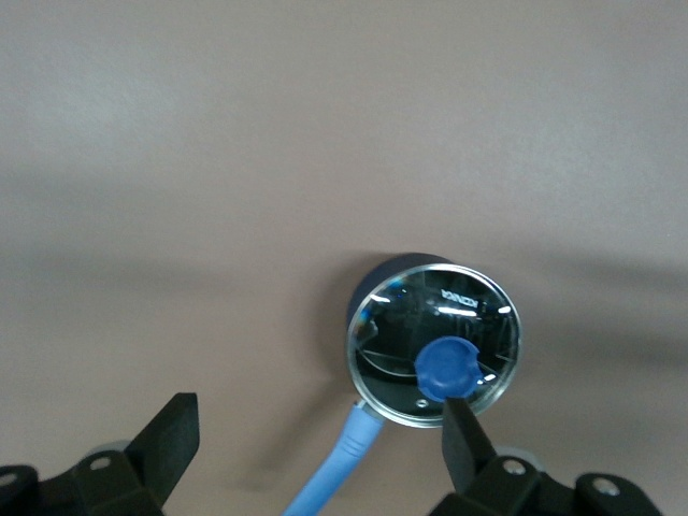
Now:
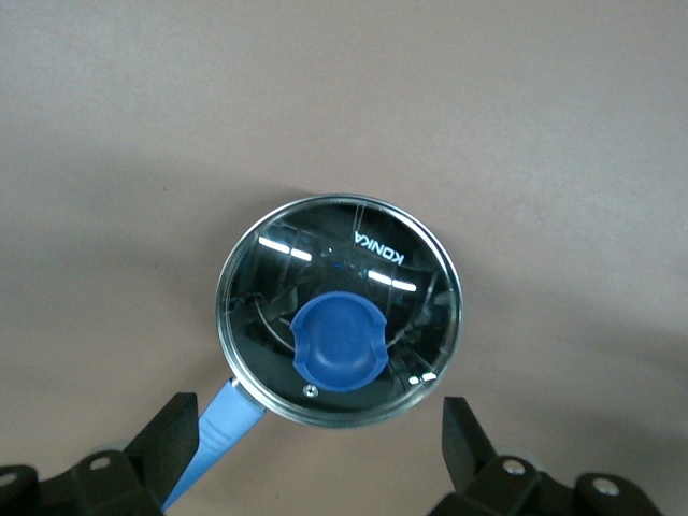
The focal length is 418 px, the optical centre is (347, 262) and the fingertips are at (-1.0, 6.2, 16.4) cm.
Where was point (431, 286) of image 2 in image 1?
[497, 318]
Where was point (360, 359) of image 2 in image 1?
[463, 378]
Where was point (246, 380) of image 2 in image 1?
[372, 402]
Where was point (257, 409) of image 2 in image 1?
[378, 421]
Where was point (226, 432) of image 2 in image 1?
[360, 441]
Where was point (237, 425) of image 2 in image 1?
[366, 435]
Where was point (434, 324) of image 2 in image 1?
[501, 343]
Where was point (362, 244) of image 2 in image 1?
[448, 298]
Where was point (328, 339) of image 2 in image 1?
[439, 368]
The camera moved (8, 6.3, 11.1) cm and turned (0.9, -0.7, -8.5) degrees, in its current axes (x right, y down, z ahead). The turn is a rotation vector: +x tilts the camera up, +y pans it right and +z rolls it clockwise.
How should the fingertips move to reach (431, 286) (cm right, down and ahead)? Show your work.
Same point in image 1: (497, 318)
Lens distortion: small
With the camera's turn undone = (497, 318) rotated by (-0.9, 0.7, 8.5) degrees = (493, 347)
Shift in x = 493 - 431 = 62 px
Pixels from centre = 493 - 347 = 146 px
Depth = (focal length * move right - pixels from centre * move ahead) / shift = (418 * 8 - 146 * 11.1) / 62 = (3344 - 1620.6) / 62 = 1723.4 / 62 = 27.8 cm
Right of the camera = (x - centre x) * depth / focal length = (431 - 347) * 27.8 / 418 = 5.6 cm
Down from the camera = (y - centre y) * depth / focal length = (286 - 262) * 27.8 / 418 = 1.6 cm
From the fingertips = (right, down, depth) - fingertips = (5.6, 1.6, 27.8) - (-1.0, 6.2, 16.4) = (6.6, -4.6, 11.4) cm
Between the fingers? no
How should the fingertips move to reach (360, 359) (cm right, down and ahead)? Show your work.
Same point in image 1: (463, 378)
Lens distortion: small
With the camera's turn undone = (463, 378) rotated by (-0.9, 0.7, 8.5) degrees = (450, 402)
Shift in x = 450 - 360 = 90 px
Pixels from centre = 450 - 347 = 103 px
Depth = (focal length * move right - pixels from centre * move ahead) / shift = (418 * 8 - 103 * 11.1) / 90 = (3344 - 1143.3) / 90 = 2200.7 / 90 = 24.5 cm
Right of the camera = (x - centre x) * depth / focal length = (360 - 347) * 24.5 / 418 = 0.8 cm
Down from the camera = (y - centre y) * depth / focal length = (359 - 262) * 24.5 / 418 = 5.7 cm
From the fingertips = (right, down, depth) - fingertips = (0.8, 5.7, 24.5) - (-1.0, 6.2, 16.4) = (1.8, -0.5, 8.1) cm
Between the fingers? no
